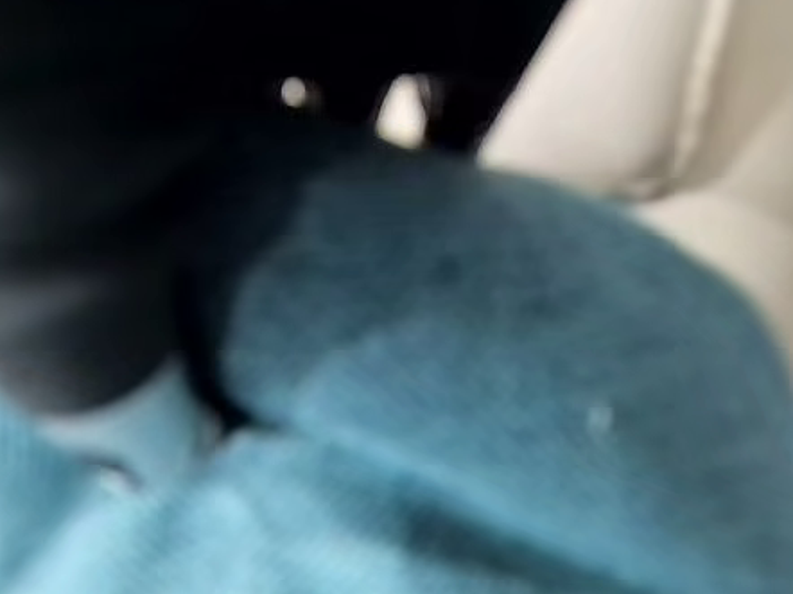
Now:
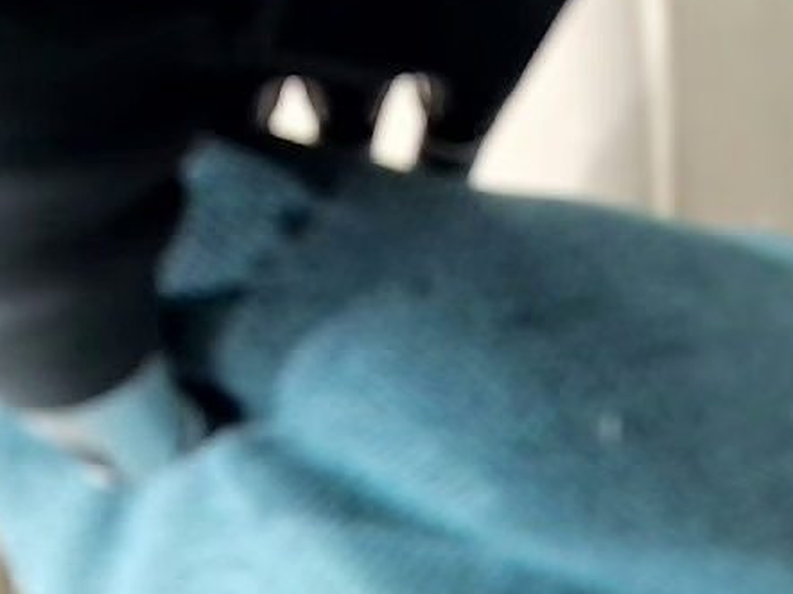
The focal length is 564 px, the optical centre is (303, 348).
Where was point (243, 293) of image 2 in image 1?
moved
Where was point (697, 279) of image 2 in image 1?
moved
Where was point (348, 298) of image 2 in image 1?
moved
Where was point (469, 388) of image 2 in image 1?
moved
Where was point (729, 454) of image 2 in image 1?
moved
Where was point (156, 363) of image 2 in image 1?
on the gripper
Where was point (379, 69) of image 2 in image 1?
on the gripper
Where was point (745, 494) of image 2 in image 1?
moved
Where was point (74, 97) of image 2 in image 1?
on the gripper
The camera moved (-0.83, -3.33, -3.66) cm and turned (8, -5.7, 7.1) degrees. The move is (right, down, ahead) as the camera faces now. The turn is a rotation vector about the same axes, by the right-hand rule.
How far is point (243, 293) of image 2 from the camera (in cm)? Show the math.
Same point in image 1: it moved, so can't triangulate
Depth by eye ≈ 8.4 cm
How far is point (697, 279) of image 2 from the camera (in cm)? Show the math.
Same point in image 1: it moved, so can't triangulate
Depth by eye ≈ 7.9 cm
